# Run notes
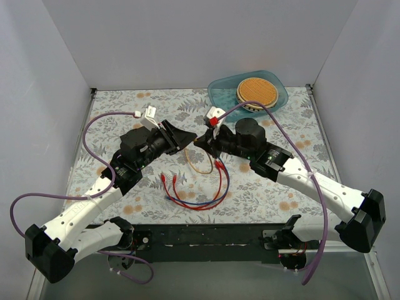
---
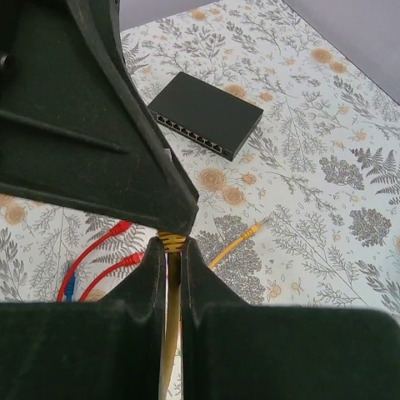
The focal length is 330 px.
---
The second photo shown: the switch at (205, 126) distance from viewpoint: 0.50 m.
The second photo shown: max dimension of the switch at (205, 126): 0.16 m.
